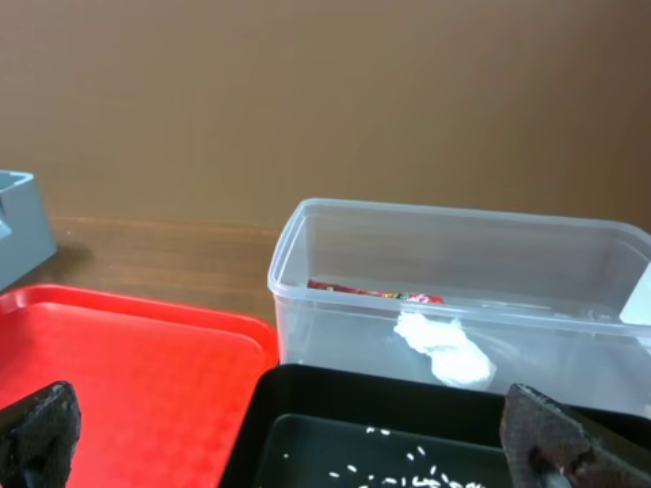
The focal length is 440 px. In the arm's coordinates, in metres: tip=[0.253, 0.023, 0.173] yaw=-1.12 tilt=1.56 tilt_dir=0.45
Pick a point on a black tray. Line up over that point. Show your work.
Black tray: at (304, 442)
Where the gripper would land: below the image
Error right in the image ≈ 0.013 m
Error up in the image ≈ 0.146 m
Image right, in the arm's axes = (cos(yaw), sin(yaw)) = (cos(-1.12), sin(-1.12)) = (0.436, -0.900)
Image up, in the arm's axes = (-sin(yaw), cos(yaw)) = (0.900, 0.436)
Move = error right × image right + error up × image up = 0.013 × (0.436, -0.900) + 0.146 × (0.900, 0.436) = (0.137, 0.052) m
Goal = tip + move = (0.253, 0.023) + (0.137, 0.052) = (0.390, 0.075) m
Length of the move = √(0.137² + 0.052²) = 0.147 m
Lined up to begin with (within 0.02 m)? 0.147 ≥ 0.02, so no
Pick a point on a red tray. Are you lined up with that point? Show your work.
Red tray: at (163, 363)
Where the gripper would land: below the image
Error right in the image ≈ -0.106 m
Error up in the image ≈ 0.222 m
Image right, in the arm's axes = (cos(yaw), sin(yaw)) = (cos(-1.12), sin(-1.12)) = (0.436, -0.900)
Image up, in the arm's axes = (-sin(yaw), cos(yaw)) = (0.900, 0.436)
Move = error right × image right + error up × image up = -0.106 × (0.436, -0.900) + 0.222 × (0.900, 0.436) = (0.154, 0.192) m
Goal = tip + move = (0.253, 0.023) + (0.154, 0.192) = (0.407, 0.215) m
Length of the move = √(0.154² + 0.192²) = 0.246 m
Lined up (within 0.02 m)? 0.246 ≥ 0.02, so no
